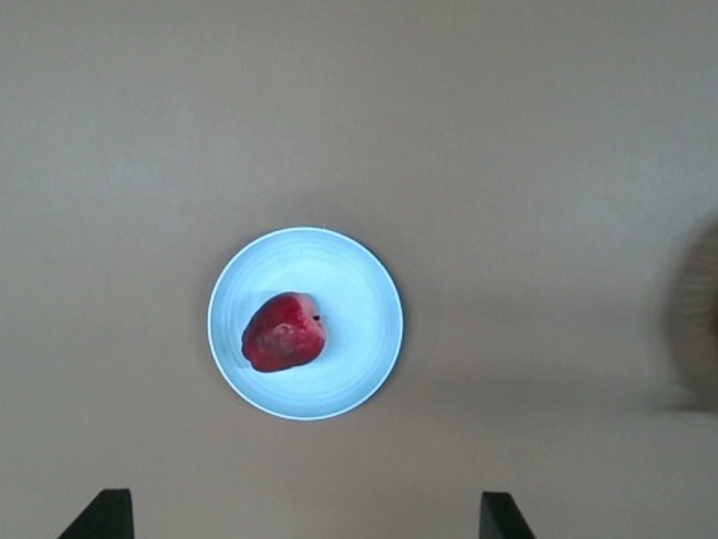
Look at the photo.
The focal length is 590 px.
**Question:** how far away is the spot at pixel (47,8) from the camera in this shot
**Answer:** About 593mm.

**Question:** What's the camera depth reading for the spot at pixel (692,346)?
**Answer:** About 633mm.

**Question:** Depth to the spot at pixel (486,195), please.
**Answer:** About 617mm.

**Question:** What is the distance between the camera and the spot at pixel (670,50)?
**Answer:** About 614mm.

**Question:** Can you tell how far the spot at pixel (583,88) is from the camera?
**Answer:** About 613mm.

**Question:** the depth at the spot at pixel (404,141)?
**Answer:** About 612mm.

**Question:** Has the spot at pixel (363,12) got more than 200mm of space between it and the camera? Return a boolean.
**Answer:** True

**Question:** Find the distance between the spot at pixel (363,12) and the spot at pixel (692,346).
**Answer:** About 491mm.

